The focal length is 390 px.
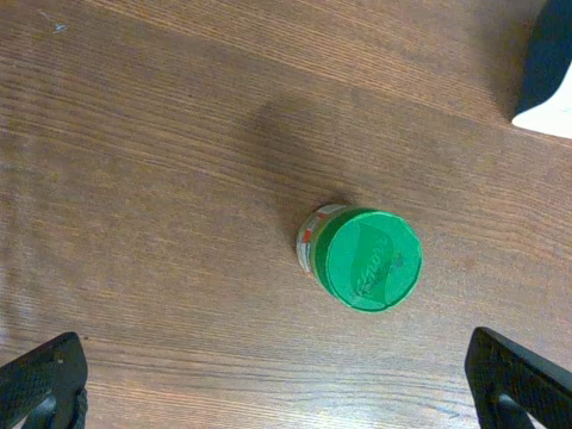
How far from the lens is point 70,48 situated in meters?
0.278

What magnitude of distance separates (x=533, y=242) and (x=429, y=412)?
187mm

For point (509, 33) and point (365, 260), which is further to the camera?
point (509, 33)

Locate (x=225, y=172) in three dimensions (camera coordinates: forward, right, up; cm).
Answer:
(30.6, -4.8, 3.4)

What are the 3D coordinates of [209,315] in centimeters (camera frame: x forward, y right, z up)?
(31.1, -6.2, -8.1)

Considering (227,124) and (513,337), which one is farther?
(513,337)

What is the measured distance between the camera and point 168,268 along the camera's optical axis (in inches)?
11.91

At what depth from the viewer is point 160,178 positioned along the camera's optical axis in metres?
0.297

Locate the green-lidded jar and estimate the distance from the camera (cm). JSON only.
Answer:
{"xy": [367, 256], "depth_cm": 24.4}

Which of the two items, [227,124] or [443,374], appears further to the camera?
[443,374]

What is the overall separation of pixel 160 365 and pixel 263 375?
0.279 feet

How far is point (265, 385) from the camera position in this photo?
1.065 ft

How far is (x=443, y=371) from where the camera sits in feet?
1.172

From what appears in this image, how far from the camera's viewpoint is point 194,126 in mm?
299

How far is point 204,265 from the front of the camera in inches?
12.12

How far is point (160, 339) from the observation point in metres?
0.305

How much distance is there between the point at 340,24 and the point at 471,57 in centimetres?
12.2

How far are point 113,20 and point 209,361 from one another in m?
0.273
